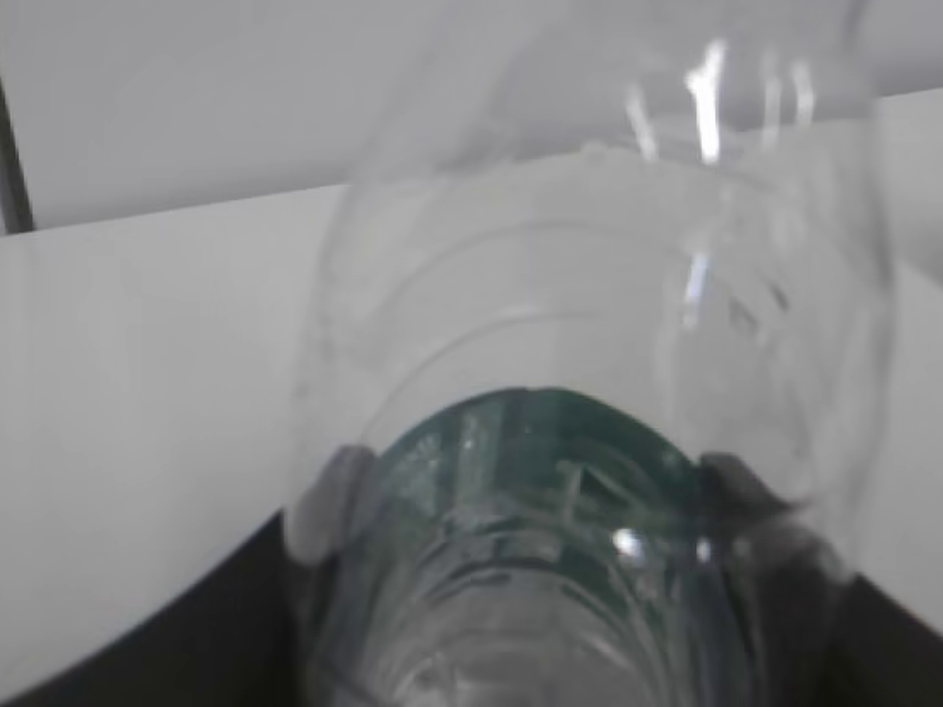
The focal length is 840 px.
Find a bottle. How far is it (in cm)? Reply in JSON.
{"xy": [591, 389], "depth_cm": 24.9}
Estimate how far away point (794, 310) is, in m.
0.298
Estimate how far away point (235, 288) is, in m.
0.272
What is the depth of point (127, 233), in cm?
29.2
